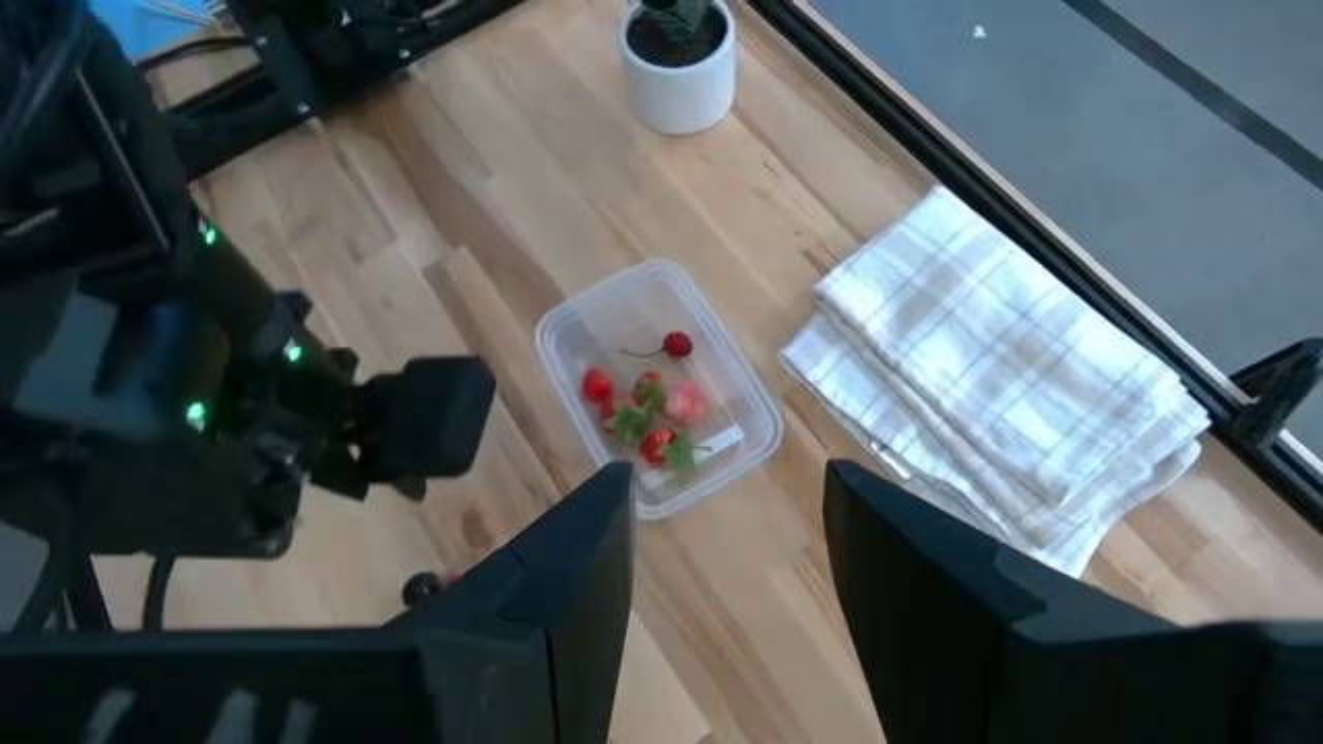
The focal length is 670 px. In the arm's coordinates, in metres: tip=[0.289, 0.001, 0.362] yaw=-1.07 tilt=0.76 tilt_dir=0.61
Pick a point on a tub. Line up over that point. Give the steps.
Tub: at (660, 387)
Where the gripper would land: (744, 617)
Offset right in the picture ≈ -0.059 m
Offset up in the picture ≈ 0.166 m
Picture right, in the arm's axes = (cos(yaw), sin(yaw)) = (cos(-1.07), sin(-1.07)) = (0.480, -0.877)
Picture up, in the arm's axes = (-sin(yaw), cos(yaw)) = (0.877, 0.480)
Move = offset right × picture right + offset up × picture up = -0.059 × (0.480, -0.877) + 0.166 × (0.877, 0.480) = (0.117, 0.131) m
New position = tip + move = (0.289, 0.001) + (0.117, 0.131) = (0.406, 0.132) m
Length of the move = √(0.117² + 0.131²) = 0.176 m
Lined up before the move (within 0.02 m)? 0.176 ≥ 0.02, so no
